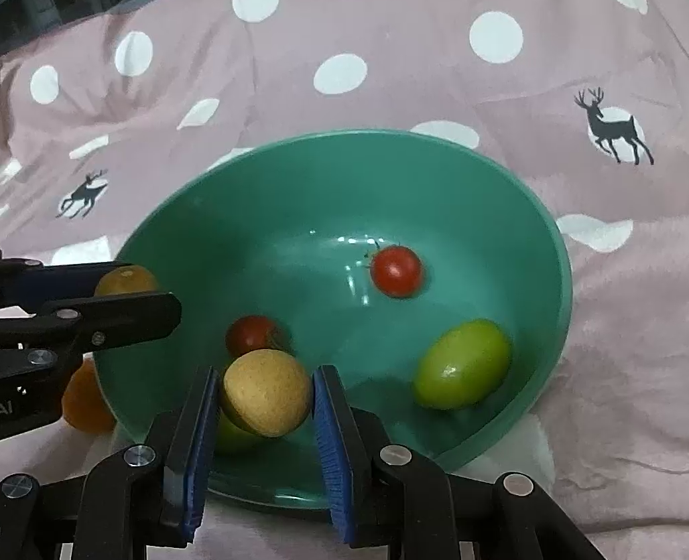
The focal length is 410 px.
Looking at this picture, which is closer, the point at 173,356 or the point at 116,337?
the point at 116,337

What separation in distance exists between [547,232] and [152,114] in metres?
0.580

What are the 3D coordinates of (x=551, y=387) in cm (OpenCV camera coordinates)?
(10.9, 5.4, 19.0)

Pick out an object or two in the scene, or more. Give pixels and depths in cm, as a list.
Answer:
- tan round fruit (266,392): 10.9 cm
- orange (86,403): 18.4 cm
- green bowl (523,195): 17.7 cm

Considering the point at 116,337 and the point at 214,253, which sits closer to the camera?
the point at 116,337

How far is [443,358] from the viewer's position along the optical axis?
0.593ft

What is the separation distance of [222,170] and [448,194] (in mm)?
132

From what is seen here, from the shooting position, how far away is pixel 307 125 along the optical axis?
1.387 feet

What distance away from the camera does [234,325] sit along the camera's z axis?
0.219m

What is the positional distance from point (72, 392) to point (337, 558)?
161 millimetres

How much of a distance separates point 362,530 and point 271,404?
51 millimetres

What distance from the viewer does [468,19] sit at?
0.423 m

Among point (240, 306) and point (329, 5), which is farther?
point (329, 5)

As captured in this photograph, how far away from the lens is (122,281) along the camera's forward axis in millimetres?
142

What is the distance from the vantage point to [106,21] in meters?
0.467

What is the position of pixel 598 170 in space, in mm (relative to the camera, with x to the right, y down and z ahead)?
(243, -97, 326)

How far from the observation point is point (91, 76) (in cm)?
50.7

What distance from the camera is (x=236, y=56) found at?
0.504 m
